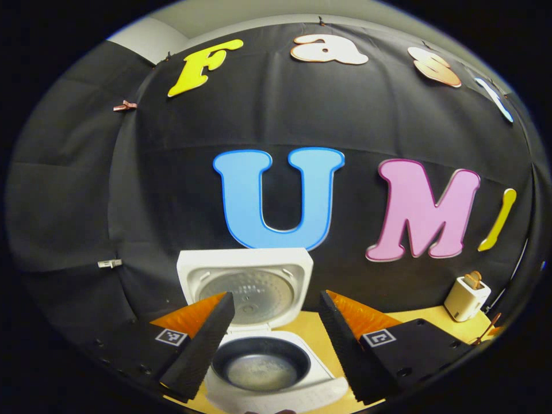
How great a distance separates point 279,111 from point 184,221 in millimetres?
463

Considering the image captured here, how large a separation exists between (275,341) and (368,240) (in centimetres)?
36.1

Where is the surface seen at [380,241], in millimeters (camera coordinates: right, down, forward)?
(267, 97, 410)

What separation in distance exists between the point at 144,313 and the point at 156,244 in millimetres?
358

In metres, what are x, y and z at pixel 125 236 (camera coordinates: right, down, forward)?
(-0.563, 0.116, 0.512)

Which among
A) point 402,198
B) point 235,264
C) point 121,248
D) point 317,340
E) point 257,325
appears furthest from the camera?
point 121,248

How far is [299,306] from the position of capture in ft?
1.090

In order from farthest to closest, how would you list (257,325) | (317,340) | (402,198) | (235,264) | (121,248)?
1. (121,248)
2. (317,340)
3. (402,198)
4. (257,325)
5. (235,264)

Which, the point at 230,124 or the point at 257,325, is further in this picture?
the point at 230,124

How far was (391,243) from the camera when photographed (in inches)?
15.87

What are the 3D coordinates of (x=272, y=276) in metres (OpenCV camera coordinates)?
(-0.006, 0.139, 0.302)

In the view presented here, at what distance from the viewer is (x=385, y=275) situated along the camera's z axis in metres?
0.432

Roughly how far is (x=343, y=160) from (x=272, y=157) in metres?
0.170

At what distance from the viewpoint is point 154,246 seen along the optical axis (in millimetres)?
573

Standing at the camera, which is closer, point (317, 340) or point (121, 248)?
point (317, 340)

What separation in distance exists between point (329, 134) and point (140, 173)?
2.120 feet

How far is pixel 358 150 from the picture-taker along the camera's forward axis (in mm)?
380

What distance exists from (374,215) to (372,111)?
29.2 centimetres

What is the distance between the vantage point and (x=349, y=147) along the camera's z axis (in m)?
0.384

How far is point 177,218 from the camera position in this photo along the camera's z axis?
543mm

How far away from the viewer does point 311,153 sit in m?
0.407

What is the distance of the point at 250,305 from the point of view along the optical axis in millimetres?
310

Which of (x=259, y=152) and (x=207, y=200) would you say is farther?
(x=207, y=200)
